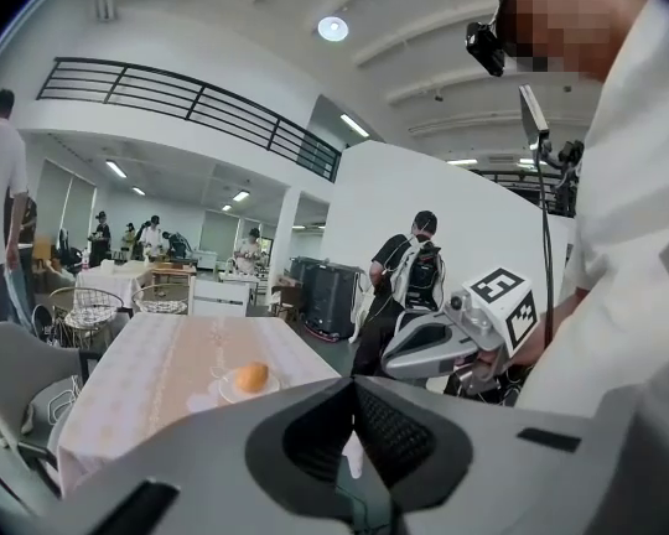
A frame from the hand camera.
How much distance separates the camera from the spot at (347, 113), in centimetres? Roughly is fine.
416 cm

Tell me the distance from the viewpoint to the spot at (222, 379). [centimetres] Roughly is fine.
40 cm

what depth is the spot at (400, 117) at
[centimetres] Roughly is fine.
475 cm

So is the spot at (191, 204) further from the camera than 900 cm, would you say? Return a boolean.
False

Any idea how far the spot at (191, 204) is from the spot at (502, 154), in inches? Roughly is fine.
382 in

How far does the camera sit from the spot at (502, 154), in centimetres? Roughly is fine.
394 cm

